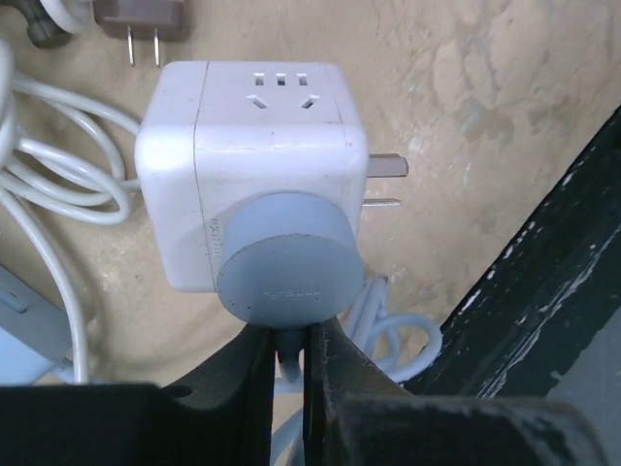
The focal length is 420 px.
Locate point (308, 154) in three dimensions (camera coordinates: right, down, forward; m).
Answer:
(-0.001, -0.018, 0.098)

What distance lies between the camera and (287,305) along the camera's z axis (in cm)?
10.4

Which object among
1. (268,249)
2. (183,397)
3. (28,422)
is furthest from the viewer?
(268,249)

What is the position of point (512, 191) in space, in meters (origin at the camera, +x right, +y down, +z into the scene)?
(0.144, -0.029, 0.293)

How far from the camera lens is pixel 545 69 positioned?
0.282 metres

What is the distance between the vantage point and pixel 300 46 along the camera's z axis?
245mm

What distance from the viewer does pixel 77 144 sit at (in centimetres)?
22.7

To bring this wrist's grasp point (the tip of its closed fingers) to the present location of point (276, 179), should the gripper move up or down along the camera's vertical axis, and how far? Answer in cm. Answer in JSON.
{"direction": "up", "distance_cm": 3.8}

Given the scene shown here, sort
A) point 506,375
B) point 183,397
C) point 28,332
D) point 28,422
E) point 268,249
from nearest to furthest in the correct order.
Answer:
point 28,422, point 183,397, point 268,249, point 28,332, point 506,375

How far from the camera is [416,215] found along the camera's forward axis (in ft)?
0.916

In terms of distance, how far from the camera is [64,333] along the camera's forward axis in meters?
0.227

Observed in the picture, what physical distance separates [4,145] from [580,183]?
0.354 m

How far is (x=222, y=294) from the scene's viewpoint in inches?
3.94

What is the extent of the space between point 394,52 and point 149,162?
20.7 centimetres

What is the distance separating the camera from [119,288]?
24.5 centimetres

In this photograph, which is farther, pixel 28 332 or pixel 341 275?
pixel 28 332

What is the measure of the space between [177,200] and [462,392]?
0.920 ft

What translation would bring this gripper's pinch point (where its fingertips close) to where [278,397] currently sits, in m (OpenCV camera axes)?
(-0.017, 0.083, 0.125)

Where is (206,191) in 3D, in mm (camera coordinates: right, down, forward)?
(-25, -10, 101)

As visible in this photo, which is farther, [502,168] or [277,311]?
[502,168]

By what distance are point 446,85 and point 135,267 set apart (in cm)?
22.4

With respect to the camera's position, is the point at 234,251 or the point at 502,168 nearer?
the point at 234,251

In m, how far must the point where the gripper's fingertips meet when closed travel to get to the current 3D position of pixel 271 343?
0.037

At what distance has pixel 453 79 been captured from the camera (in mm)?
269

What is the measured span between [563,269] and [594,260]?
0.027 m

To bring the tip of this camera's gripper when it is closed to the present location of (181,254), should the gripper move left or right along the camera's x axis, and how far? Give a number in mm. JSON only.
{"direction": "left", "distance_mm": 31}

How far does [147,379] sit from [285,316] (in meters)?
0.191
